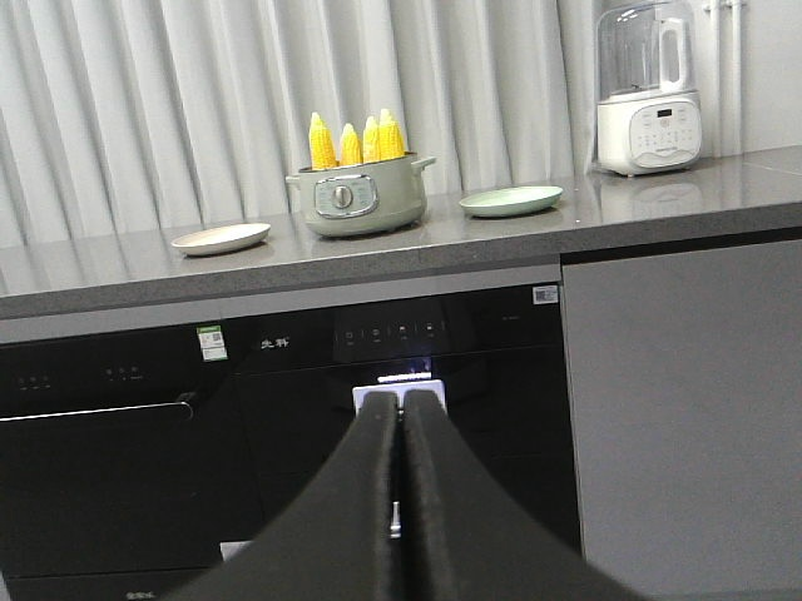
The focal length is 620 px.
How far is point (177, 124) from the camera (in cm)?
166.6
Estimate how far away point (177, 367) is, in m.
1.140
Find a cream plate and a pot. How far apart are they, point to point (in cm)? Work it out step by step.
Cream plate: pixel (248, 238), depth ≈ 122.3 cm
Pot: pixel (369, 197), depth ≈ 112.0 cm
Difference across the image ≈ 25.2 cm
Depth difference = 122.3 - 112.0 = 10.3 cm
Total distance = sqrt(difference across the image^2 + depth difference^2) = sqrt(25.2^2 + 10.3^2) = 27.2 cm
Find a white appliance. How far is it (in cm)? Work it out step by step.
Position in the image: (647, 109)
Edges: (597, 88), (695, 86)
Apparent size = sqrt((695 - 597)^2 + (88 - 86)^2) = 98 px
Physical size ≈ 23.0 cm
Depth = focal length * physical size / apparent size = 620 * 23.0 / 98 = 145.5 cm
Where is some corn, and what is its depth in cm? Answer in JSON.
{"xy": [321, 149], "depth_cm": 123.7}
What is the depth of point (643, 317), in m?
1.026
